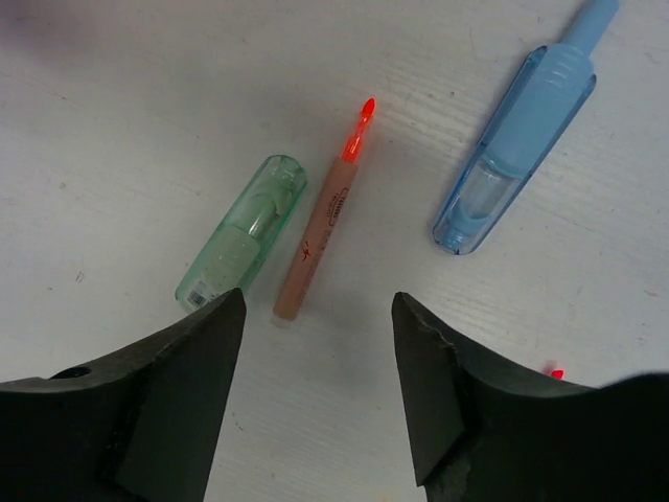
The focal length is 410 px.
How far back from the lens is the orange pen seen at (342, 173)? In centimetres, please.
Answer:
approximately 17.1 cm
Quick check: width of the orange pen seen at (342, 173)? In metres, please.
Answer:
approximately 0.011 m
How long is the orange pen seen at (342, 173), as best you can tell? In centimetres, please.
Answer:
approximately 10.5 cm
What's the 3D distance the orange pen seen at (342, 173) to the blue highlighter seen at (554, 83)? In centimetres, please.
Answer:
approximately 8.6 cm
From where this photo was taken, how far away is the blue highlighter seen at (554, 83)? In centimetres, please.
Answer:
approximately 14.8 cm
